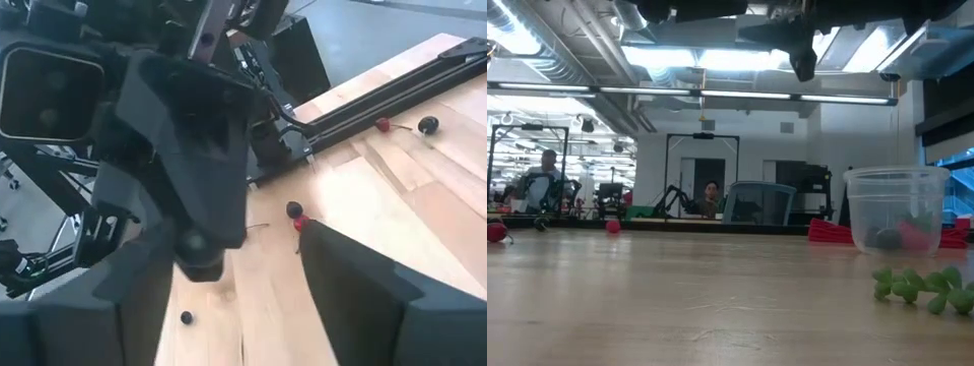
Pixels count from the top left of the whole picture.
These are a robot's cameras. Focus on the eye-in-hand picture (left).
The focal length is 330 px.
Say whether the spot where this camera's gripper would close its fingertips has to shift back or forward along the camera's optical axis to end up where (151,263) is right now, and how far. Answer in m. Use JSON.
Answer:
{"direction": "back", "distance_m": 0.035}

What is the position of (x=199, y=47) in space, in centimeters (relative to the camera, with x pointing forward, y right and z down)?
(14.3, -2.0, -6.0)

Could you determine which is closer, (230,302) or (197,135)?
(197,135)

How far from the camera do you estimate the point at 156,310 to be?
81mm

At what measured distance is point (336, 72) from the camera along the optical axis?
2.57 metres

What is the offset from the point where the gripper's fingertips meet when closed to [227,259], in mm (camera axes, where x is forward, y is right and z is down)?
(375, -24, 95)

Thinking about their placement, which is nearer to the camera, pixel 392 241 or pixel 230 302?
pixel 392 241

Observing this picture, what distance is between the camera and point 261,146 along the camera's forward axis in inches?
22.27

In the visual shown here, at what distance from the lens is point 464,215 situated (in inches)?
14.77

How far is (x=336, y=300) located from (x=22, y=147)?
572mm

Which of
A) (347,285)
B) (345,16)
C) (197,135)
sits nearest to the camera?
(347,285)

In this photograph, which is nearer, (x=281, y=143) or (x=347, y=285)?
(x=347, y=285)

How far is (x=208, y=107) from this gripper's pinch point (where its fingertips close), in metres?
0.06

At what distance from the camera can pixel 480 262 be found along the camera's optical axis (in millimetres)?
333

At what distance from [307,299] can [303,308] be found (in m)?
0.01

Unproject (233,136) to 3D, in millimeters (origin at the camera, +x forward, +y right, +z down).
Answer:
(140, -4, -20)

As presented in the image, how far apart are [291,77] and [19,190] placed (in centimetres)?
386.0

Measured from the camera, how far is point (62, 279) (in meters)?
0.65

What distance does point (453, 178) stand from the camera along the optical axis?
0.42 meters

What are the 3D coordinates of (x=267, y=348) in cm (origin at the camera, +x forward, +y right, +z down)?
(35.7, 2.5, 17.7)

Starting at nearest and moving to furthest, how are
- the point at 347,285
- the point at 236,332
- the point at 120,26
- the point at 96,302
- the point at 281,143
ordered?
1. the point at 96,302
2. the point at 347,285
3. the point at 120,26
4. the point at 236,332
5. the point at 281,143

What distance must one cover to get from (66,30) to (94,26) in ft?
0.05

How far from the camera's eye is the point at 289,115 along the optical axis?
690mm

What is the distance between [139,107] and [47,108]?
5.1 centimetres

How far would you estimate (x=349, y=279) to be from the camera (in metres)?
0.08

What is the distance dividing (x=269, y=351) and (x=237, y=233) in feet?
0.95

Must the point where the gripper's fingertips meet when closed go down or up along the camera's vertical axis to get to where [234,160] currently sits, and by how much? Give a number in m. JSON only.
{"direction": "up", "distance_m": 0.027}
